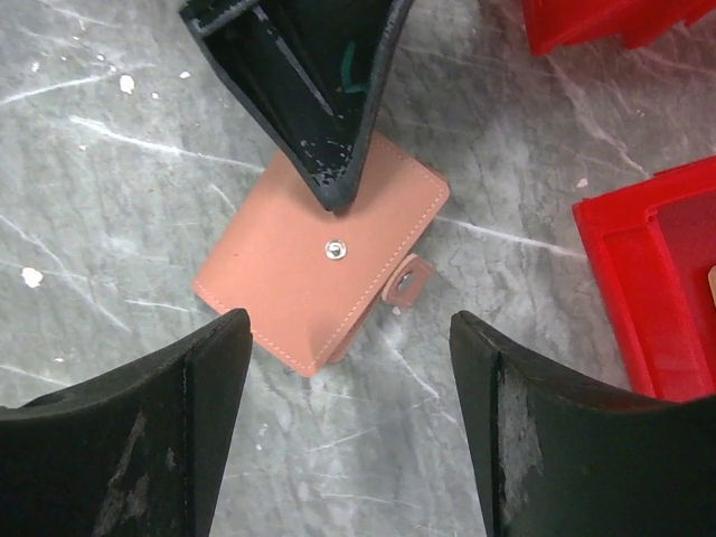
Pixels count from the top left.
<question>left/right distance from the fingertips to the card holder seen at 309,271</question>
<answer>Left: 2.2cm.</answer>
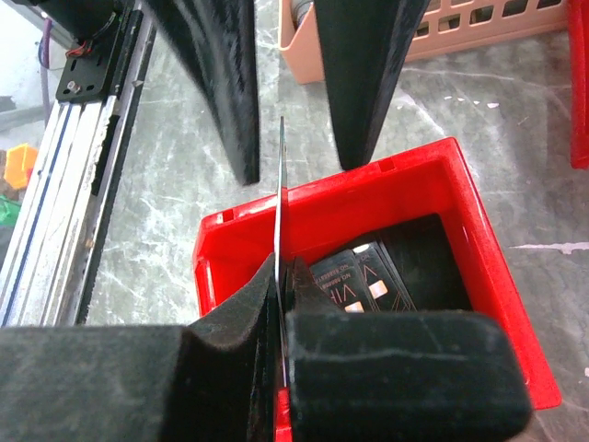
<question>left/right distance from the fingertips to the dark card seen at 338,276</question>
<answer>Right: 2.7cm.</answer>
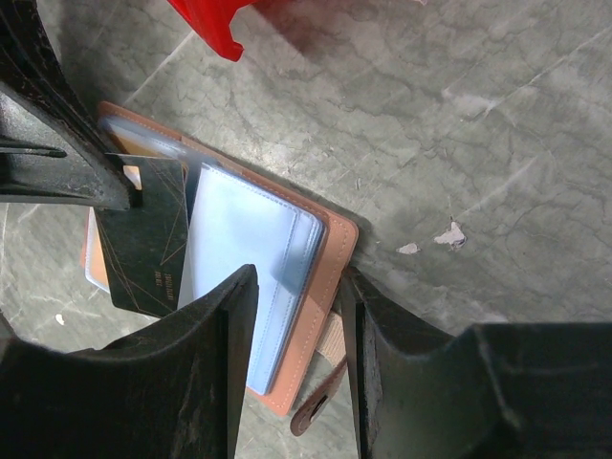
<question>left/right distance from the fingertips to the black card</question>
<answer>Left: 7.9cm.</answer>
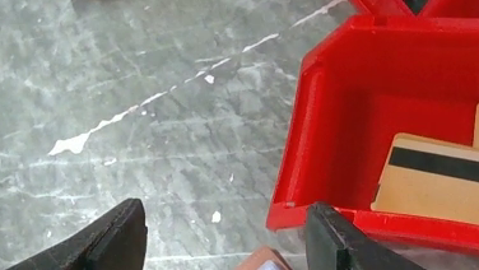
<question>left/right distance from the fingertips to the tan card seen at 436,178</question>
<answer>Right: 11.8cm.</answer>
